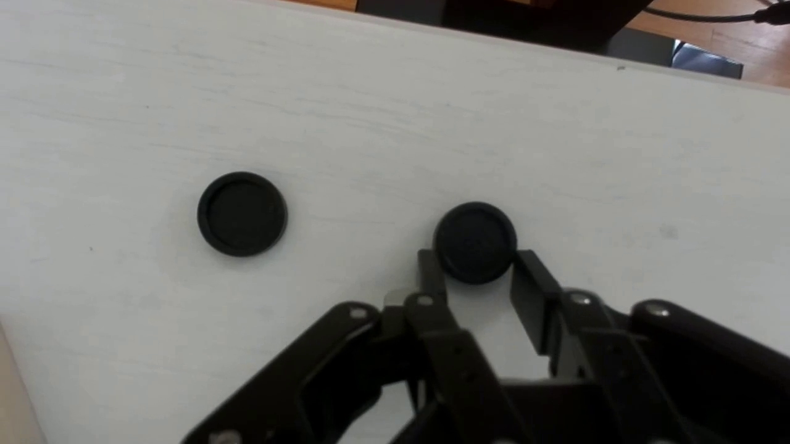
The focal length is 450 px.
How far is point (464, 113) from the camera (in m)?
0.176
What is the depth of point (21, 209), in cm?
16.5
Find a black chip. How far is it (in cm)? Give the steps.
Location: (242, 211)
Opposite edges: (197, 214), (286, 214)
Apparent size = 286 - 197 = 89 px
Physical size ≈ 3.1 cm
Depth = focal length × physical size / apparent size = 450 × 3.1 / 89 = 15.7 cm
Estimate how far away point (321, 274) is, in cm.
16.9
